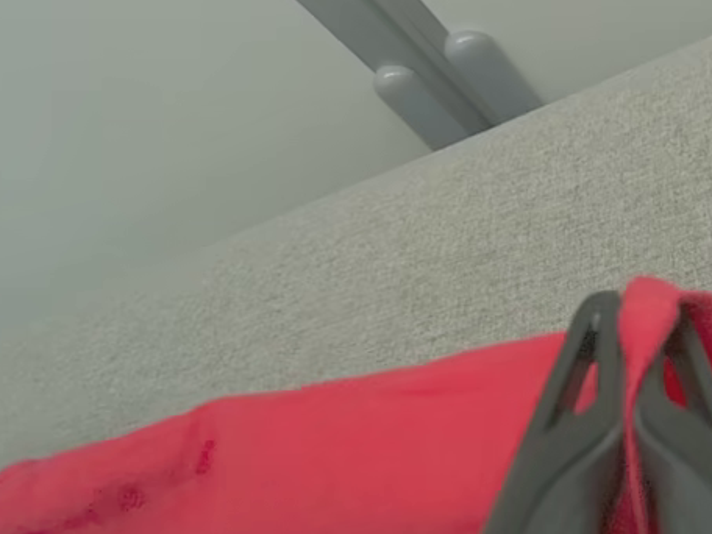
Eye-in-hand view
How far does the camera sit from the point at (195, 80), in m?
Looks like 0.675 m.

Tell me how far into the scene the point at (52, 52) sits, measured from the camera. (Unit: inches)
Approximately 26.7 in.

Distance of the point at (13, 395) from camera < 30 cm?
no

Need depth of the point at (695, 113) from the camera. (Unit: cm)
Approximately 23.5 cm.

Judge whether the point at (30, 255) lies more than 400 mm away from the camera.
yes

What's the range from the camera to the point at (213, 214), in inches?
Somewhere near 32.4 in.

